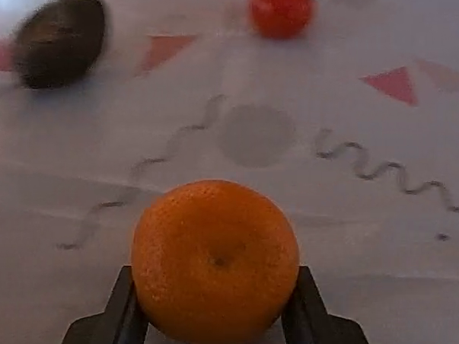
Operator: Would nudging the camera rightward bring the dark round fruit at column 56, row 46 closer to the middle of the view?
Robot: no
Operator: To slide the dark round fruit at column 56, row 46 until it touches the orange at column 213, row 249, which way, right or left, must the dark round fruit at column 56, row 46 be pushed as seen in the image?
Robot: right
Operator: If the camera's view of one object were obstructed by the other after lining them up, which would be doing the obstructing, the orange at column 213, row 249 or the small red tomato-like fruit at column 281, row 8?
Robot: the orange
Operator: In a nearest-first ordering of the dark round fruit at column 56, row 46 and the orange at column 213, row 249 by distance from the camera, would placing the orange at column 213, row 249 second be correct or wrong?
Robot: wrong
